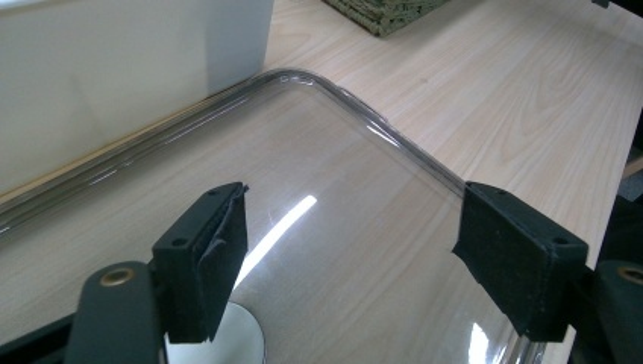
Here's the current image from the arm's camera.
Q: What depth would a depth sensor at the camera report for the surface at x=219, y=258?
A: 7.6 cm
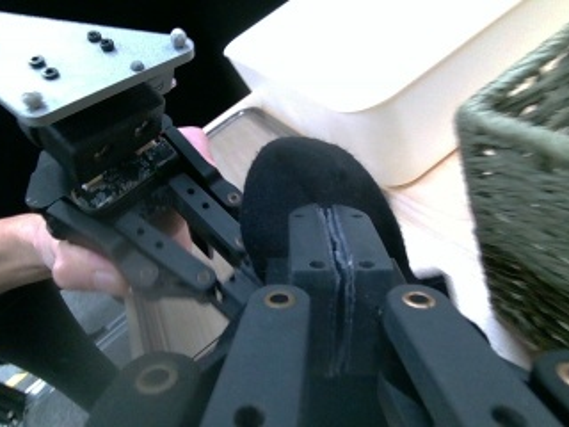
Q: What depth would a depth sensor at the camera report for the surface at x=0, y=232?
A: 25.6 cm
